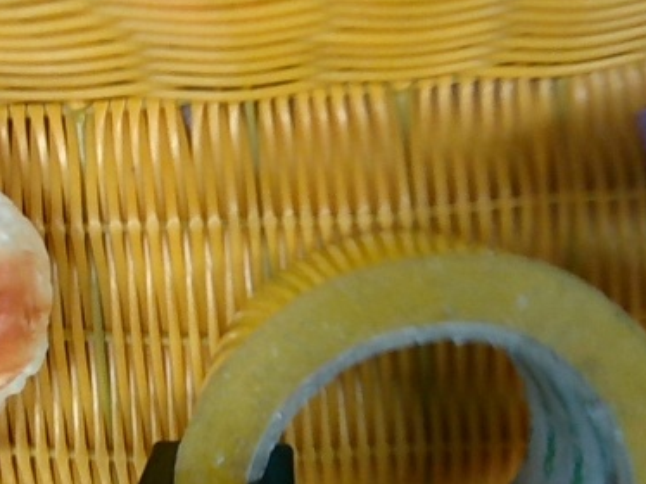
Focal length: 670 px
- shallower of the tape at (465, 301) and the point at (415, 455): The tape at (465, 301)
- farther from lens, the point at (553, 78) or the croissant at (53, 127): Croissant not found
